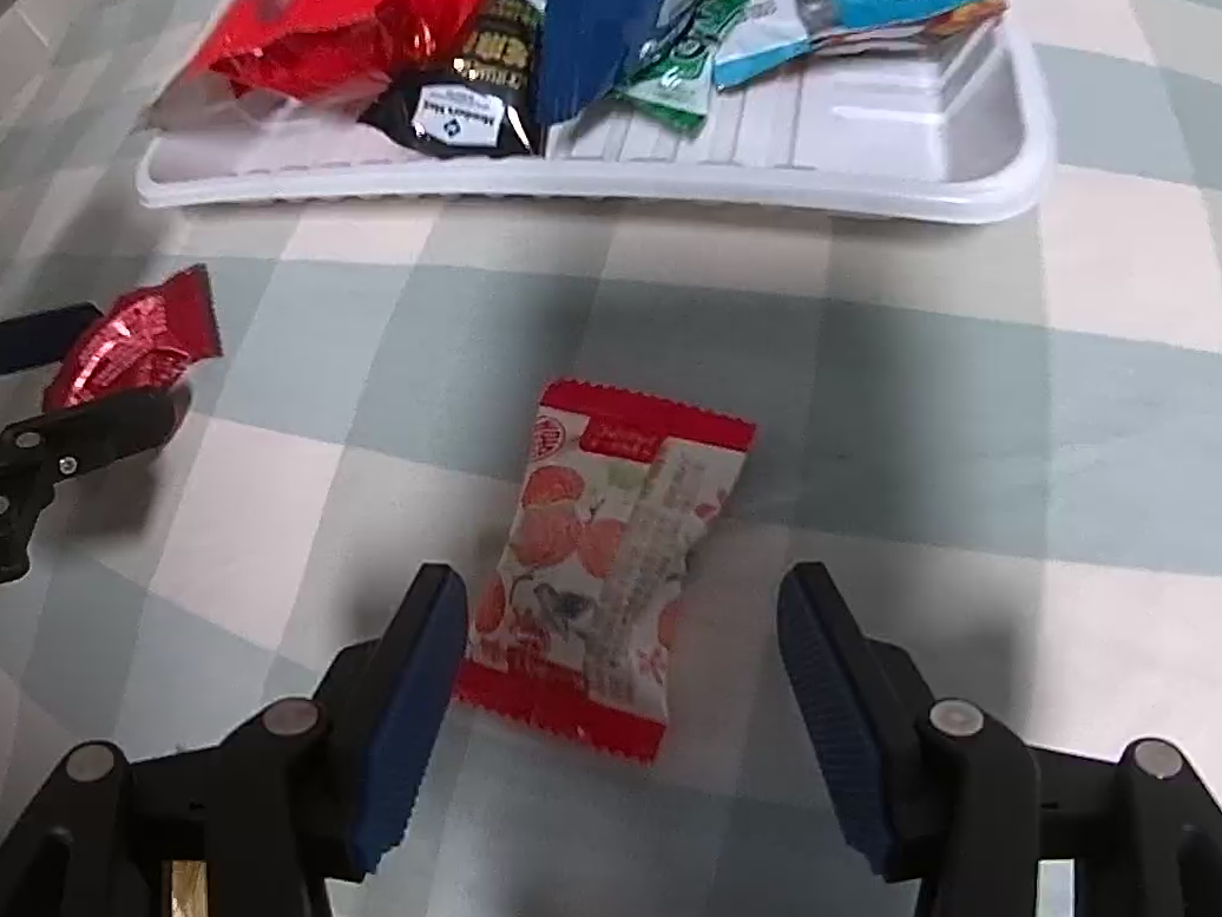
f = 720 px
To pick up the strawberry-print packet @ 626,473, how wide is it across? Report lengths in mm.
34 mm
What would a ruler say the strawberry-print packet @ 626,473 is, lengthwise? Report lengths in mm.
70 mm
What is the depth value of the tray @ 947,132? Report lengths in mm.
170 mm
